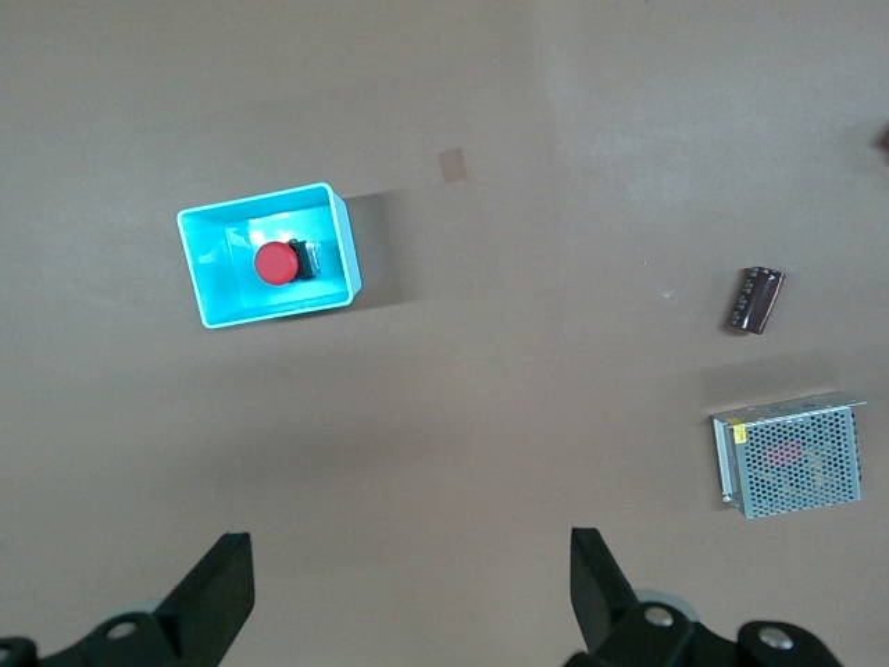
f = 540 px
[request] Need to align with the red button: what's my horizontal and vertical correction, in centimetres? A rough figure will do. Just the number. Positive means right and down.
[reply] [-14, -10]
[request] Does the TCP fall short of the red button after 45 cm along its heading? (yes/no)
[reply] No
